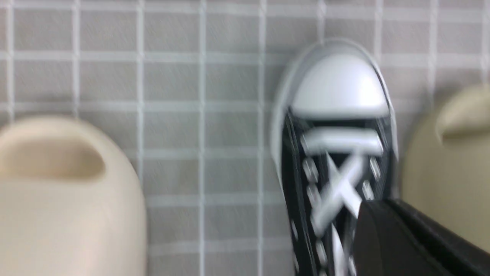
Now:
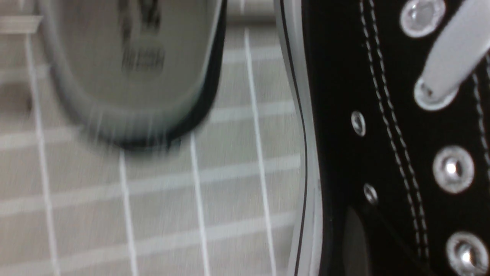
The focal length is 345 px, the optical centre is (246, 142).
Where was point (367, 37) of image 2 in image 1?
moved
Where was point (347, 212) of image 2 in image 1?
on the gripper
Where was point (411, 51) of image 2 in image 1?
moved
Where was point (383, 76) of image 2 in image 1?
moved
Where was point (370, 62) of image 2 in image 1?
moved
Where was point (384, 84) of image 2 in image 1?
moved
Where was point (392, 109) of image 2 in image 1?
moved
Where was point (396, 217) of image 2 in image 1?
on the gripper
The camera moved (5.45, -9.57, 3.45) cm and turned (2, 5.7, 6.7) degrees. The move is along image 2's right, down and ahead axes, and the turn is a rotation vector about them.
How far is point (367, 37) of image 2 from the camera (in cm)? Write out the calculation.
In image 1: it moved, so can't triangulate
Depth ≈ 9.7 cm
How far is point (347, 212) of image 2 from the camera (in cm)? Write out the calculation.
In image 1: it moves with the camera, so can't triangulate
Depth ≈ 11.7 cm
